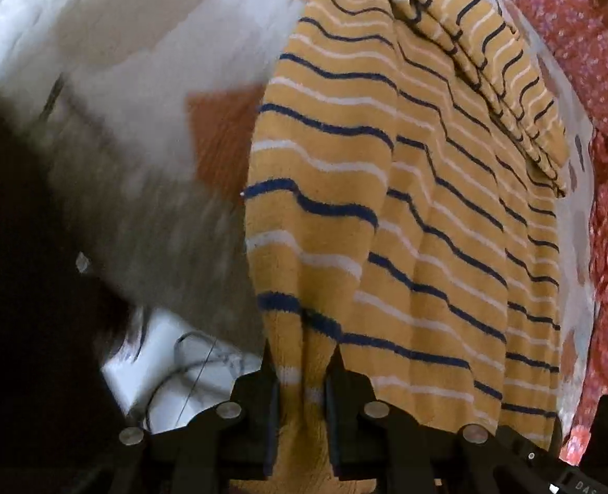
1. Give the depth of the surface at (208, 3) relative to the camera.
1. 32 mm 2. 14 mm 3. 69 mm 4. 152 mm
4.
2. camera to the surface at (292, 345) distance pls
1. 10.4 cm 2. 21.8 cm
1.
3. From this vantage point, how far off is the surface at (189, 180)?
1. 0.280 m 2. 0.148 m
2.
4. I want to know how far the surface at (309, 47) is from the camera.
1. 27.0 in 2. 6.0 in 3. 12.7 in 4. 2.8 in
2.
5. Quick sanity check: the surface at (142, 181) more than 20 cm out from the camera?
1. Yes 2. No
2.
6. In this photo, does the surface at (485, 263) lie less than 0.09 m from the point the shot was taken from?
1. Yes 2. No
2.
